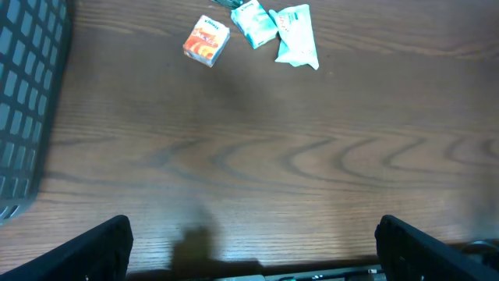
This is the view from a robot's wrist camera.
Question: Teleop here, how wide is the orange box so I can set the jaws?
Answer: 5.6cm, roughly.

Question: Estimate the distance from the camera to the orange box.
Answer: Approximately 42.1cm.

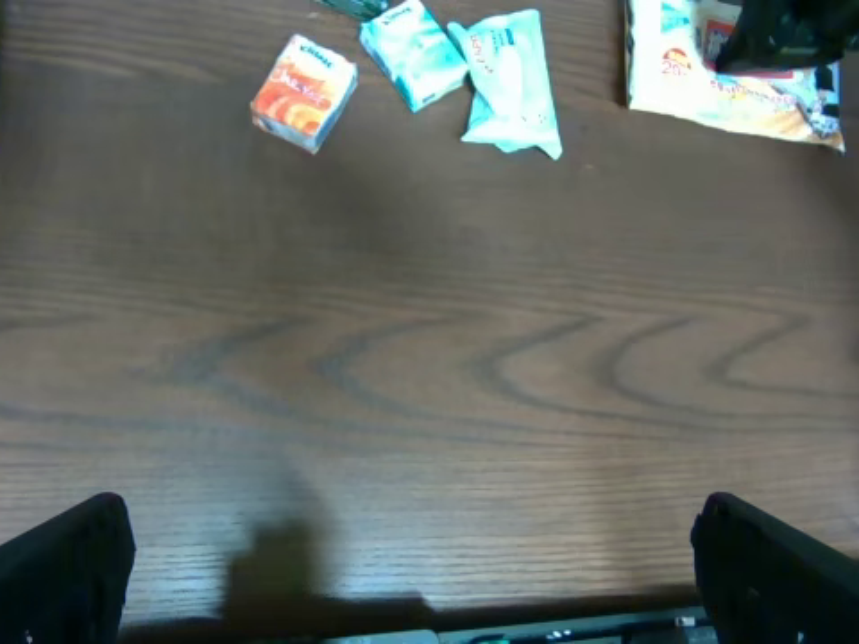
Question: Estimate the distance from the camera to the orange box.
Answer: Approximately 42.1cm.

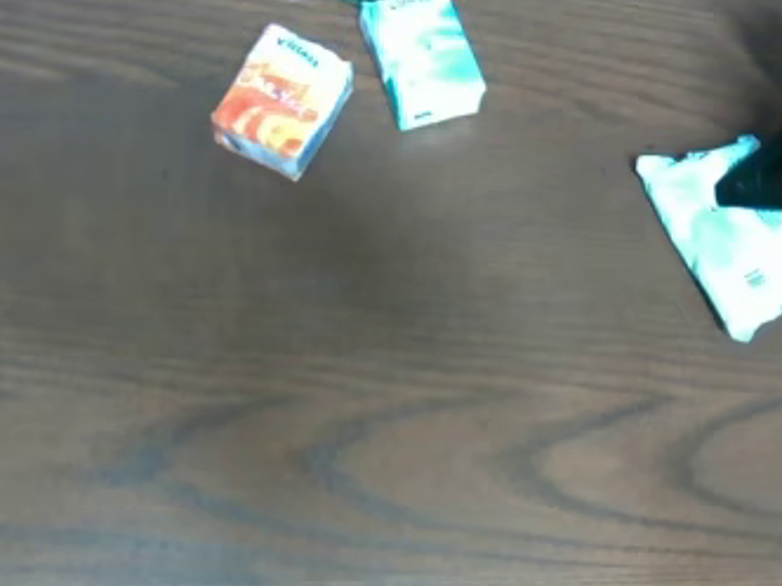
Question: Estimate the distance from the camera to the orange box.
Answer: Approximately 41.8cm.

